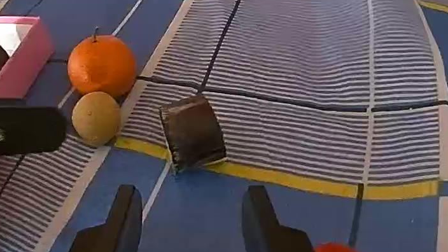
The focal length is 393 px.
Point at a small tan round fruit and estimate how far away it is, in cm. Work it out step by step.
Location: (95, 117)
Edges: (96, 91), (96, 147)
Apparent size = 147 - 91 = 56 px
Actual size: about 2.8 cm
Depth = focal length * actual size / apparent size = 393 * 2.8 / 56 = 19.6 cm
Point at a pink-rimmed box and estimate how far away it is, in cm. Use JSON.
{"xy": [37, 55], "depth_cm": 24.4}
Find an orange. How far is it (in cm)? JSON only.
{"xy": [101, 64], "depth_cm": 20.6}
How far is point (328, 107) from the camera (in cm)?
19.5
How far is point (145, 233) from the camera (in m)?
0.163
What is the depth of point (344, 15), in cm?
23.4
